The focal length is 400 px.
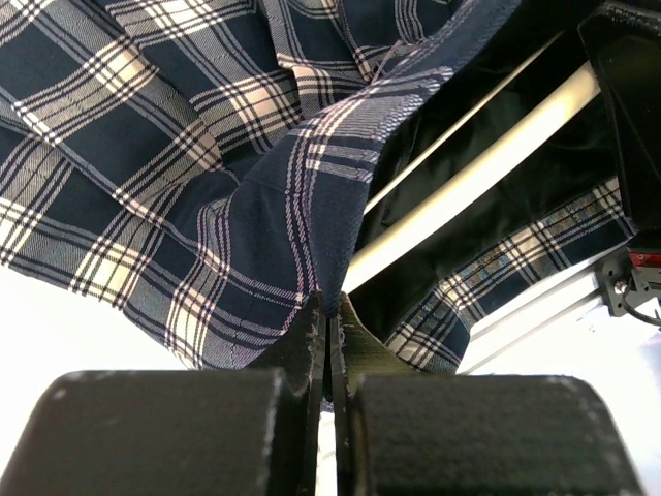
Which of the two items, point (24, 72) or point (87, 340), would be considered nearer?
point (24, 72)

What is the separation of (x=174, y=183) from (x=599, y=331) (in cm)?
45.4

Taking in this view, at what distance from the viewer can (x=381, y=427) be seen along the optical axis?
0.107 feet

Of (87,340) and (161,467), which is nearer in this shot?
(161,467)

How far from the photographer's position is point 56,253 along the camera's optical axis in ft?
0.883

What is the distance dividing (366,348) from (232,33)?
0.258 metres

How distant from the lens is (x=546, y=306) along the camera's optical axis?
0.419 meters

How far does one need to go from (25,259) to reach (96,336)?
75mm

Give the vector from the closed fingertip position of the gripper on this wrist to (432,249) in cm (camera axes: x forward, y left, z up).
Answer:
(14.4, -7.4, 1.4)

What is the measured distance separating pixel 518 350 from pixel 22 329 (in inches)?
17.34

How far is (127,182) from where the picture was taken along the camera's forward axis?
0.893 ft

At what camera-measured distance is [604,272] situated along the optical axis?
16.64 inches

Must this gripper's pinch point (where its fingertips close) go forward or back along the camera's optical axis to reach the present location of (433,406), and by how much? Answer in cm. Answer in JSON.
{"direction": "back", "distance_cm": 11.7}

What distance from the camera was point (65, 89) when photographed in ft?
0.852

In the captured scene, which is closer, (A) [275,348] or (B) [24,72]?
(A) [275,348]

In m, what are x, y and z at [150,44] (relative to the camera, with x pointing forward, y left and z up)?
(0.262, 0.120, 0.130)

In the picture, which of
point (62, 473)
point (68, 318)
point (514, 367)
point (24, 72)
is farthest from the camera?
point (514, 367)

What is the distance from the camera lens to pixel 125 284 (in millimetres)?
273

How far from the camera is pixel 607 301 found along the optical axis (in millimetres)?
430

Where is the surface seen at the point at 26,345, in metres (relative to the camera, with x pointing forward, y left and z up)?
(0.291, 0.225, -0.074)

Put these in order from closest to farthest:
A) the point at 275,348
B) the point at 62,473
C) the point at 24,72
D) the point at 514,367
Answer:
the point at 62,473, the point at 275,348, the point at 24,72, the point at 514,367

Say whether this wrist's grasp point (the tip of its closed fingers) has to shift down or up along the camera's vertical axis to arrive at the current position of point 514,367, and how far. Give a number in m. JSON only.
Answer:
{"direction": "down", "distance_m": 0.110}

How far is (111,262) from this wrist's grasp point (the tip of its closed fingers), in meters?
0.195

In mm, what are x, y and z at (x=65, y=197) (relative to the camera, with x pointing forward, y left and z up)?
(271, 181, 31)

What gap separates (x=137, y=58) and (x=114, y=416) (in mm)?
298

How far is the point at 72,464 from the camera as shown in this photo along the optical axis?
0.030 meters

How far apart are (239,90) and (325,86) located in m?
0.059
